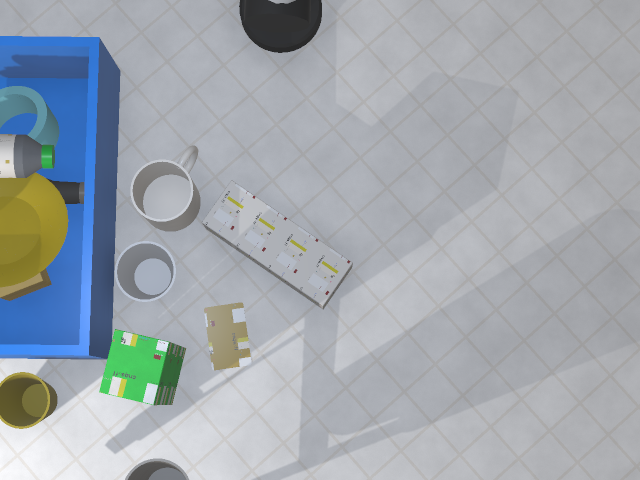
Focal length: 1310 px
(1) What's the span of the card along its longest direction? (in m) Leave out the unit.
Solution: 0.08
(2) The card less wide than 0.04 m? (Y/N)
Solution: N
